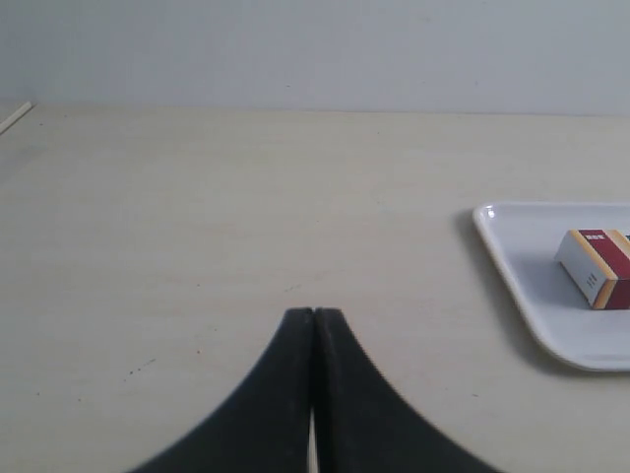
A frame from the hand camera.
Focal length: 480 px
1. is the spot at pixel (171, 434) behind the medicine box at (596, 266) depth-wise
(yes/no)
no
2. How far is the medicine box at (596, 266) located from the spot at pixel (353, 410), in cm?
35 cm
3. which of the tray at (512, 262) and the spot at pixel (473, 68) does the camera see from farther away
the spot at pixel (473, 68)
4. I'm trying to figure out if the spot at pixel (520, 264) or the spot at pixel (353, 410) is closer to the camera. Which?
the spot at pixel (353, 410)
